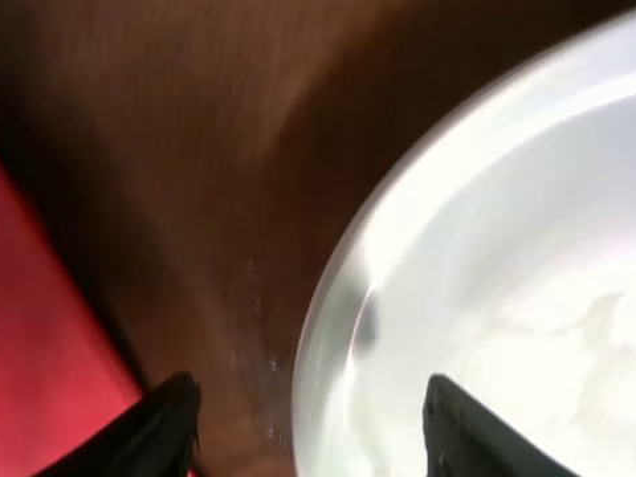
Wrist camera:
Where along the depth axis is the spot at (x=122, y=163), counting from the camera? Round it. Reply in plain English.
Along the camera's viewing axis, the spot at (x=122, y=163) is 12 centimeters out.
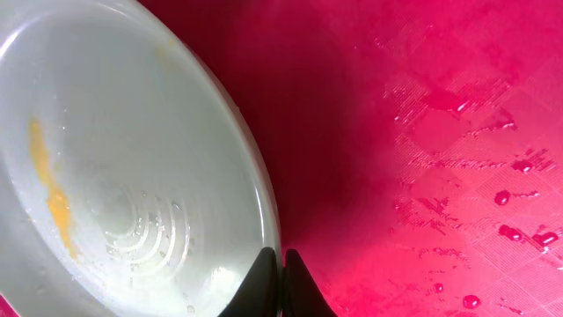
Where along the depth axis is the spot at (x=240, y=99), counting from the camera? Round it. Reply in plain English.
Along the camera's viewing axis, the spot at (x=240, y=99) is 10 centimeters out.
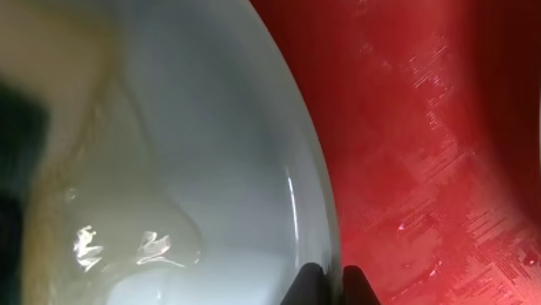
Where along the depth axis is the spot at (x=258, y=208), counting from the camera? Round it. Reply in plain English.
Along the camera's viewing axis, the spot at (x=258, y=208) is 11 centimeters out.
